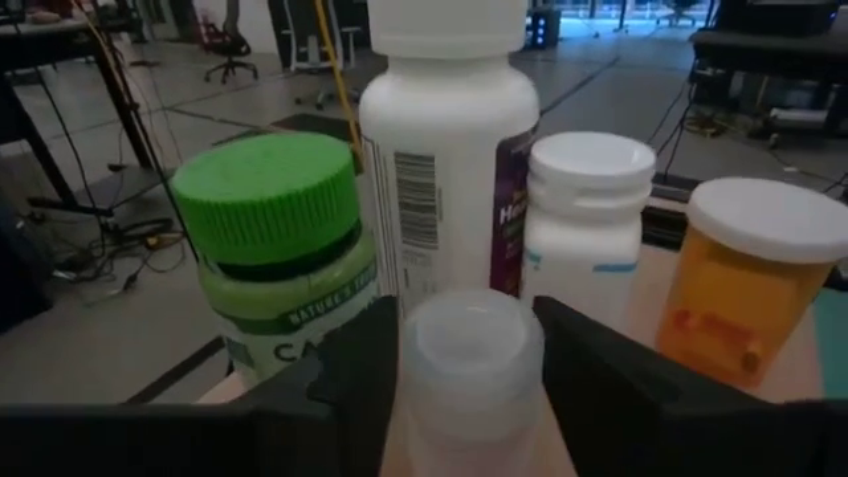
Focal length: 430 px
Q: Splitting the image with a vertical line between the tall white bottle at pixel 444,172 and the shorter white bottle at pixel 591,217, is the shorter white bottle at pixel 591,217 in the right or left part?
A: Right
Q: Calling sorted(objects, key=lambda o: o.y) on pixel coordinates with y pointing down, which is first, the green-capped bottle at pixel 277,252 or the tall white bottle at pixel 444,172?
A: The tall white bottle
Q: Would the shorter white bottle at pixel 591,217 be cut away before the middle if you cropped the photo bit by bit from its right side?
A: Yes
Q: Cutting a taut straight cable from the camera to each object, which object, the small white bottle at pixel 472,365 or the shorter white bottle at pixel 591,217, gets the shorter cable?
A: The small white bottle
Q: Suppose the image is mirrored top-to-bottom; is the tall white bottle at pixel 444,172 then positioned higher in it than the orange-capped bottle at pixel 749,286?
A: No
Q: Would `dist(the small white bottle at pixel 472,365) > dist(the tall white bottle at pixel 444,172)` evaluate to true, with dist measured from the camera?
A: No
